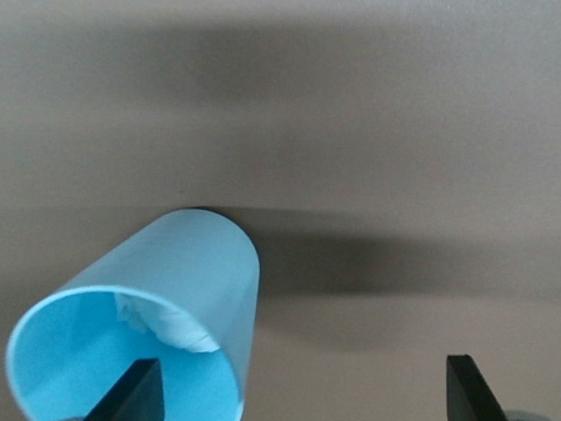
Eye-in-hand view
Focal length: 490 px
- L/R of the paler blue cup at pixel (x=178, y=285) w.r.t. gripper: left
